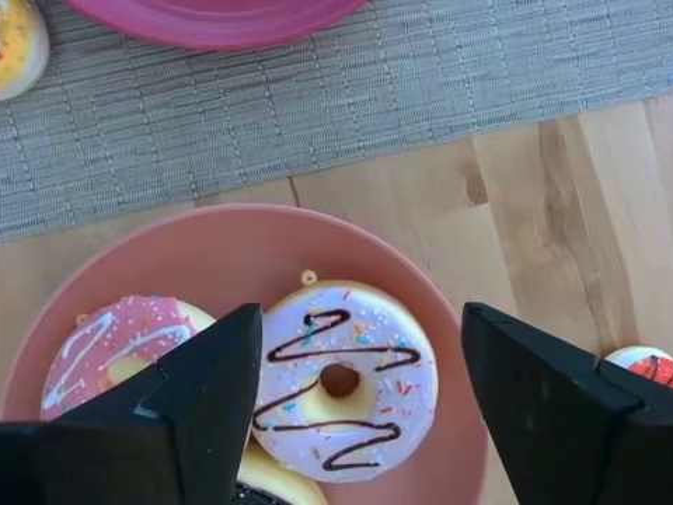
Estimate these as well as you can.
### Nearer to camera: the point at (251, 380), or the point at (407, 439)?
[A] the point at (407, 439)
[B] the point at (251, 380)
[B]

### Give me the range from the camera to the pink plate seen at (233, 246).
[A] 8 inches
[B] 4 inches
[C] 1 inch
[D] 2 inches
[A]

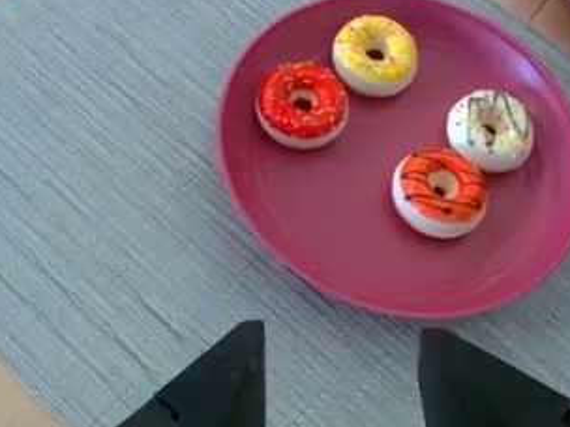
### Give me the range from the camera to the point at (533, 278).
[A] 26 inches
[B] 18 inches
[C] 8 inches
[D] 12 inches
[D]

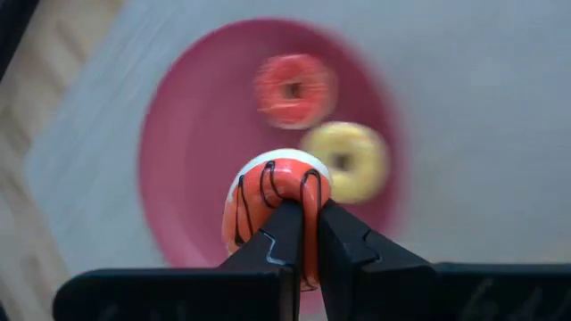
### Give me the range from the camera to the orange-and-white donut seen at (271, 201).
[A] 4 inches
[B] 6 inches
[A]

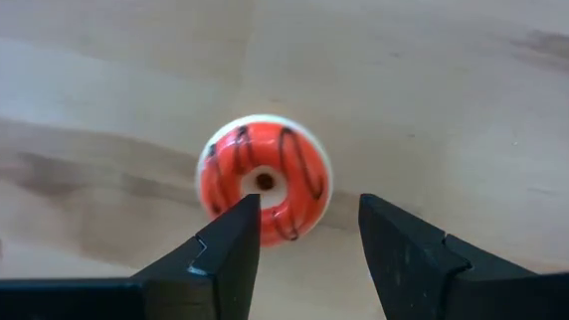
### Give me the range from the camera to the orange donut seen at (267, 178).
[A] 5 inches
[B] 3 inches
[A]

